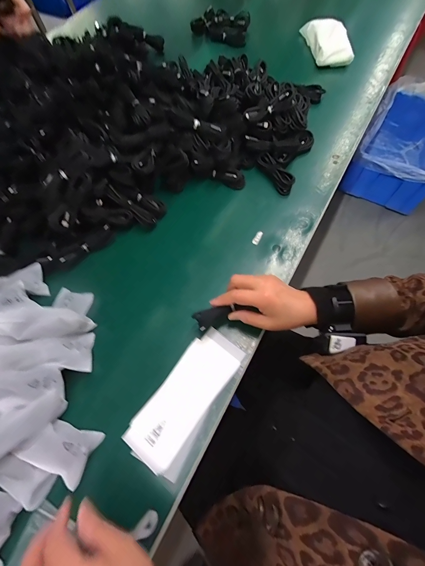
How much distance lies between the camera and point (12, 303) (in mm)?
406

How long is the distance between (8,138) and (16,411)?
0.486 m

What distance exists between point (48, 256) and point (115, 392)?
0.271 m

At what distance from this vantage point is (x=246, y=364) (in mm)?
394

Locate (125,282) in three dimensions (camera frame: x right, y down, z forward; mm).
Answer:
(-175, -2, 515)

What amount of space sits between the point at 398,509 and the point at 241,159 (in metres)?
0.552

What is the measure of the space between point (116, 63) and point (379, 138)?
163.1 cm

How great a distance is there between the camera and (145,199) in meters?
0.500

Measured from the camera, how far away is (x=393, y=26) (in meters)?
0.772

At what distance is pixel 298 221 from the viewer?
1.582 feet

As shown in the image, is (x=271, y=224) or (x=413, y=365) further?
(x=271, y=224)

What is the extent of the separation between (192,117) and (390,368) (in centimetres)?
51.1

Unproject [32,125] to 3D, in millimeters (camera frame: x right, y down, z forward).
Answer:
(-348, -304, 491)

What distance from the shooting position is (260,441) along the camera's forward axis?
316 mm

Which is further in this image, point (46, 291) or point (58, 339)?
point (46, 291)

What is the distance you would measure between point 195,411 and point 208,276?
0.255 m

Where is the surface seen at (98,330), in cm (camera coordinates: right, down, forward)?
(-21.3, 8.9, 47.6)

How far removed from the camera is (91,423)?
38.7 cm

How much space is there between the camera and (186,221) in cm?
50.7

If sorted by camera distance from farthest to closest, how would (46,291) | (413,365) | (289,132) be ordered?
(289,132)
(46,291)
(413,365)

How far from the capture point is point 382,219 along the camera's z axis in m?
1.448

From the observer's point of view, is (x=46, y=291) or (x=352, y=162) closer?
(x=46, y=291)

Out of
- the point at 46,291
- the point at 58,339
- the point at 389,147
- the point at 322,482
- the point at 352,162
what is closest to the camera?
the point at 322,482
